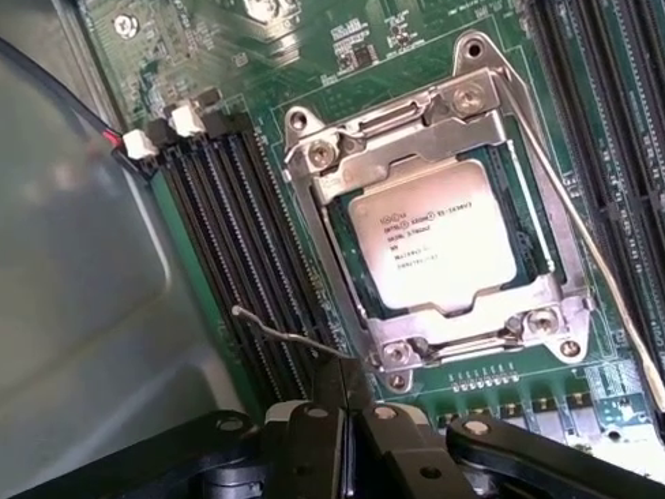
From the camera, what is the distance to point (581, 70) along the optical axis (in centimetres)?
14.7

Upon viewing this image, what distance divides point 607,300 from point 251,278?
0.114m

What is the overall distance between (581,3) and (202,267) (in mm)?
144

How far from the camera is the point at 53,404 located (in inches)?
5.44

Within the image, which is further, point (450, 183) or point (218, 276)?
point (218, 276)

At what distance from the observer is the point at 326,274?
0.186 m

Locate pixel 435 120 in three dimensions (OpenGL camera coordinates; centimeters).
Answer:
(3.0, 3.8, -16.0)

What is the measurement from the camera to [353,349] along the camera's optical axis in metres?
0.192

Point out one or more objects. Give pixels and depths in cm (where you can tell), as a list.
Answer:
- thin wire lever (285, 337)
- cpu (440, 233): 16.5 cm

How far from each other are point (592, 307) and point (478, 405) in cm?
5.1

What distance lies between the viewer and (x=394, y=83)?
0.164 meters

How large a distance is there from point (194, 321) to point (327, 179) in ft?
0.259

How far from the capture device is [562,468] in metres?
0.094

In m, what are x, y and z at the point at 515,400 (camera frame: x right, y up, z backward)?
(0.060, -0.050, -0.182)

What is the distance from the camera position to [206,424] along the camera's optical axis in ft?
0.349

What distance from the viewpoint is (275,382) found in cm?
20.4

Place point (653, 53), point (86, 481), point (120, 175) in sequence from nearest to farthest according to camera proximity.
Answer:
point (86, 481)
point (653, 53)
point (120, 175)

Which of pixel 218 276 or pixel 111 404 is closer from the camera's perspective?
pixel 111 404
